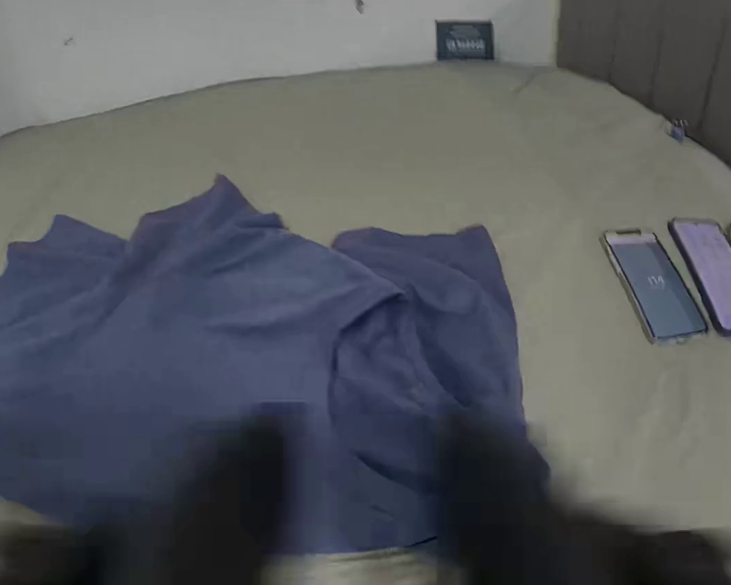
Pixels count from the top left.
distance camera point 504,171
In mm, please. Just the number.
519
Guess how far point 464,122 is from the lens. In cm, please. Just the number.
66.8
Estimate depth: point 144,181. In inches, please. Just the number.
22.4
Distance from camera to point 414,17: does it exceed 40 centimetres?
yep
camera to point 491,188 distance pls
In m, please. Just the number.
0.489
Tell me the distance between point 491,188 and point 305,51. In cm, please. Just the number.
80.7
